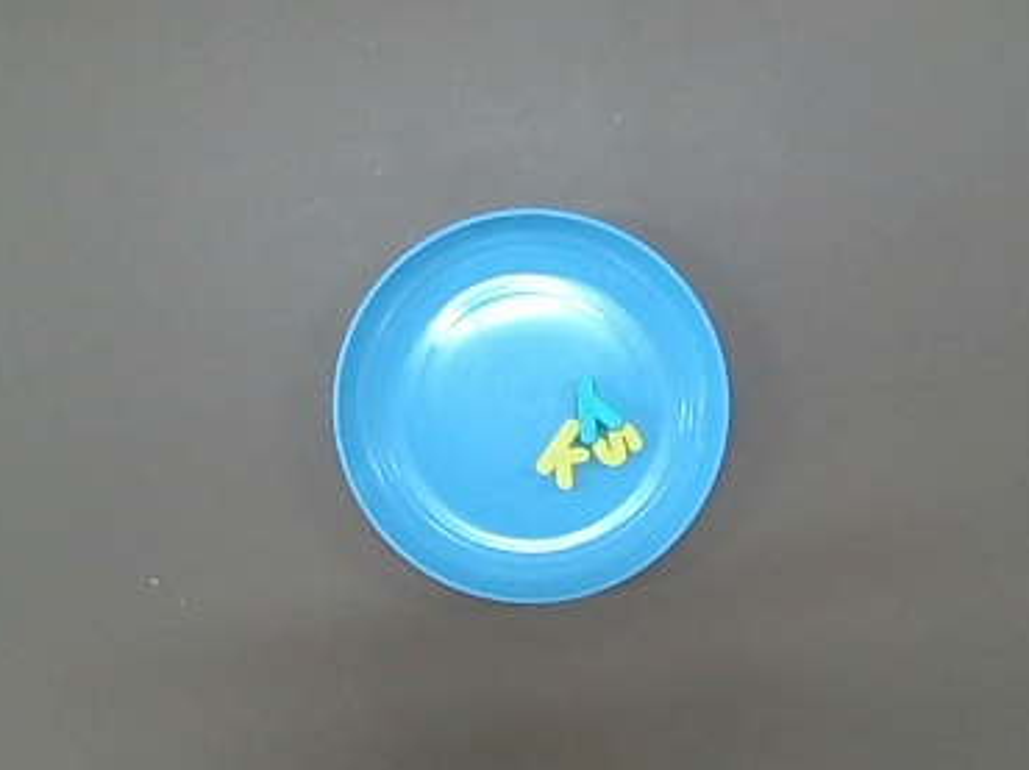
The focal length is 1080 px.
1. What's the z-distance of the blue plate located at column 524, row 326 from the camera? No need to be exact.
The blue plate located at column 524, row 326 has a depth from the camera of 55cm.
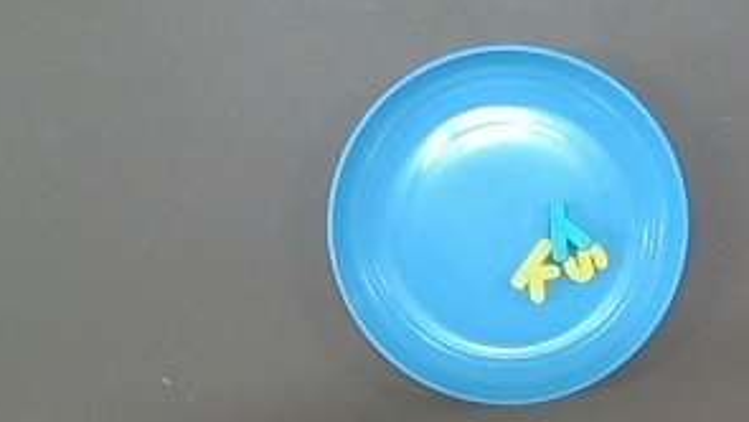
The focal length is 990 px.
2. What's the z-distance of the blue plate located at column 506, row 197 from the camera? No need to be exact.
The blue plate located at column 506, row 197 has a depth from the camera of 56cm.
